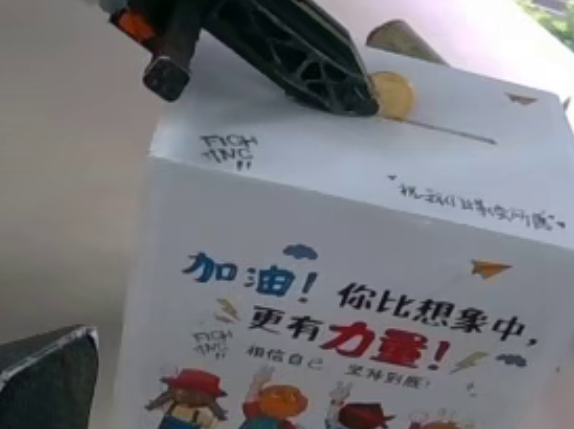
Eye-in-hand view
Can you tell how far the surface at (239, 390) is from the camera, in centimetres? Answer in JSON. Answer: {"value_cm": 34.1}
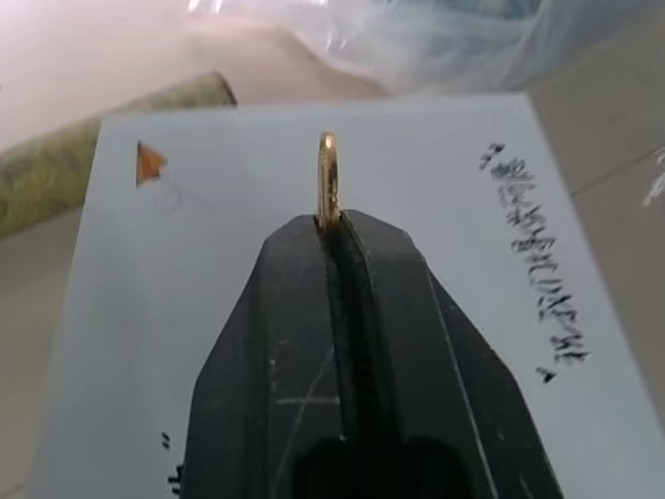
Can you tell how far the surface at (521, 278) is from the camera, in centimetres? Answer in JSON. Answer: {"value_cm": 16.7}
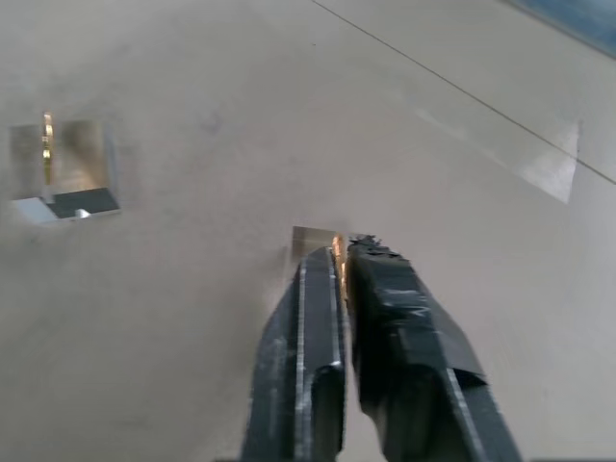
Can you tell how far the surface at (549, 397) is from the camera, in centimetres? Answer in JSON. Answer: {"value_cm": 14.4}
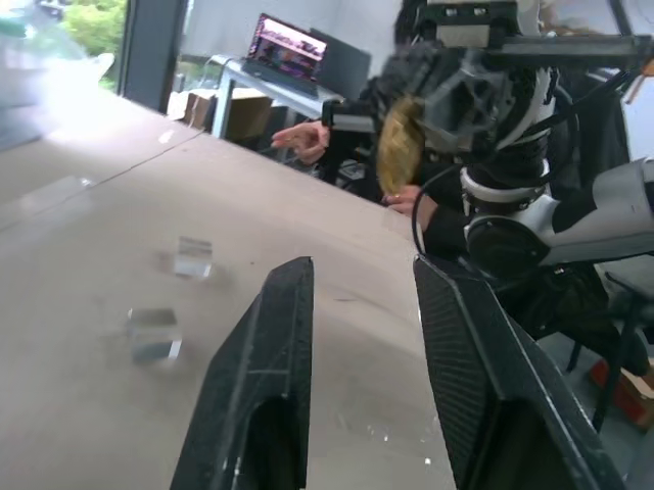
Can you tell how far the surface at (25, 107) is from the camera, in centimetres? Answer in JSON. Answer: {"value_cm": 38.4}
